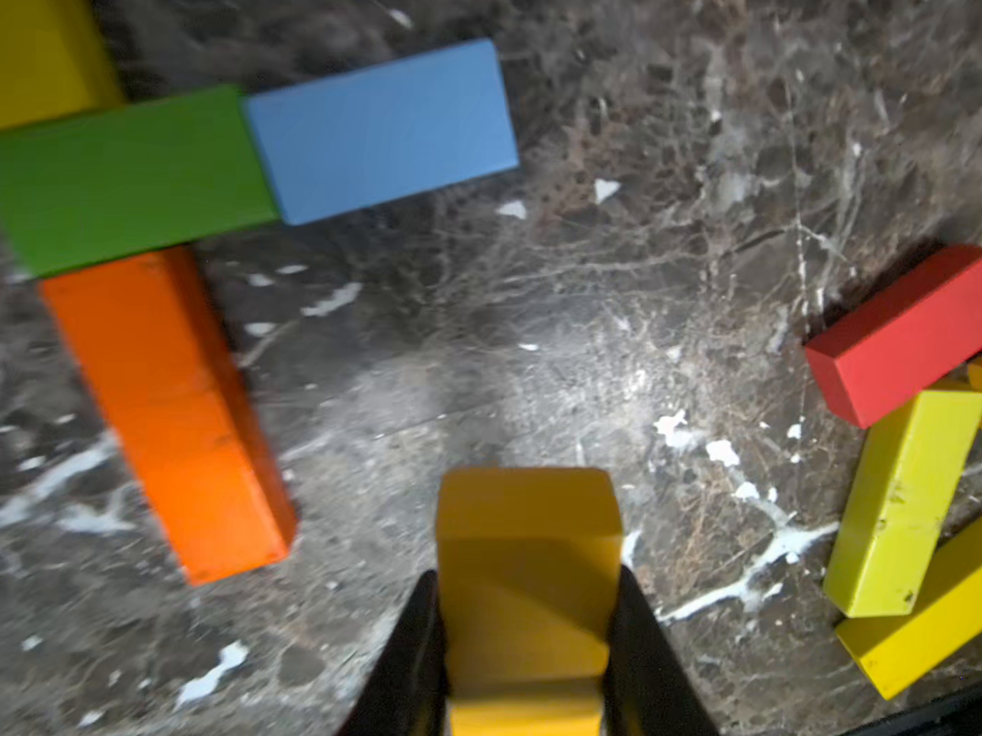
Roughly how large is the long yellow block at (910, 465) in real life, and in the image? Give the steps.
True size ≈ 9.1 cm
Edges: (856, 617), (940, 382)
Size in pixels = sqrt((940 - 856)^2 + (617 - 382)^2) = 250 px
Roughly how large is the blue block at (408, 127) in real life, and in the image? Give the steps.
True size ≈ 6.0 cm
Edges: (263, 163), (506, 103)
Size in pixels = sqrt((506 - 263)^2 + (163 - 103)^2) = 250 px
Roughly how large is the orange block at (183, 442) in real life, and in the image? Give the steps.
True size ≈ 8.7 cm
Edges: (111, 262), (236, 572)
Size in pixels = sqrt((236 - 111)^2 + (572 - 262)^2) = 334 px
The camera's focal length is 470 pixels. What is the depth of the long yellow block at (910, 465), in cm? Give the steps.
Depth = focal length * true size / size in pixels = 470 * 9.1 / 250 = 17.1 cm
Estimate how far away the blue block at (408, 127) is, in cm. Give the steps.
Depth = focal length * true size / size in pixels = 470 * 6.0 / 250 = 11.3 cm
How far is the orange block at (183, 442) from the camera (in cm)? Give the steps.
Depth = focal length * true size / size in pixels = 470 * 8.7 / 334 = 12.2 cm
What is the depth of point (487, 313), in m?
0.144
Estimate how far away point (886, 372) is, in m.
0.153
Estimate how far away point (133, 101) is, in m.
0.117
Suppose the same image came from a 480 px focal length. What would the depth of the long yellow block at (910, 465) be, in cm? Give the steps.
Depth = focal length * true size / size in pixels = 480 * 9.1 / 250 = 17.5 cm
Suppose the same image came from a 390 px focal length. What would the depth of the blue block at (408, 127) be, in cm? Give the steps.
Depth = focal length * true size / size in pixels = 390 * 6.0 / 250 = 9.4 cm
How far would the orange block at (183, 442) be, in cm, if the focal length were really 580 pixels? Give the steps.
Depth = focal length * true size / size in pixels = 580 * 8.7 / 334 = 15.1 cm
